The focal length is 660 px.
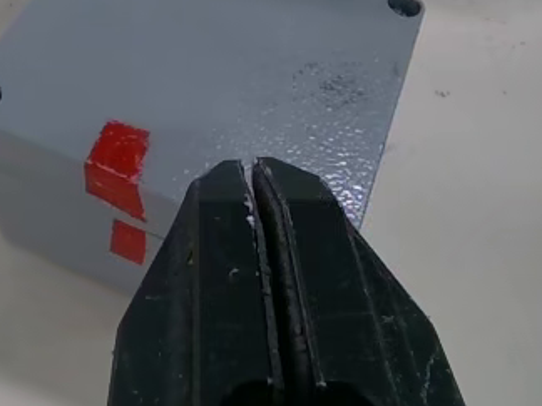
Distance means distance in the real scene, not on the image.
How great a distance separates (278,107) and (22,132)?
4.7cm

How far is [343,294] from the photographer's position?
69 millimetres

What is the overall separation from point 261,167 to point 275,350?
3.4 centimetres

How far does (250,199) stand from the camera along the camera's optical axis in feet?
0.266

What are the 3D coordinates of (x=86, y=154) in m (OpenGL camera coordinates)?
(-0.032, 0.008, -0.111)

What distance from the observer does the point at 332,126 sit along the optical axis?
0.125 m

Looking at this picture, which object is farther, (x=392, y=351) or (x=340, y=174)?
(x=340, y=174)

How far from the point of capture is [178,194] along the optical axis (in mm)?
112

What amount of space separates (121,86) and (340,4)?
2.02 inches

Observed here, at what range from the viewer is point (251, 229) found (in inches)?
2.96

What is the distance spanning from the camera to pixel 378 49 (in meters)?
0.136

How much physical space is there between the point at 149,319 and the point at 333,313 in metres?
0.018

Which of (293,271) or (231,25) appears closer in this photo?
(293,271)

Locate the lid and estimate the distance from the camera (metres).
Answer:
(203, 54), 0.127 metres

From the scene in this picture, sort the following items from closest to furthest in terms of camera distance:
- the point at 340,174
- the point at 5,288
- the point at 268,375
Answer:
the point at 268,375, the point at 340,174, the point at 5,288

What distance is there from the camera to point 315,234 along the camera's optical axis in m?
0.075

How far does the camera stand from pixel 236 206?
0.257 ft

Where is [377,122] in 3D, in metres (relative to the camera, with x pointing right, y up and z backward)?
(0.020, 0.015, -0.128)
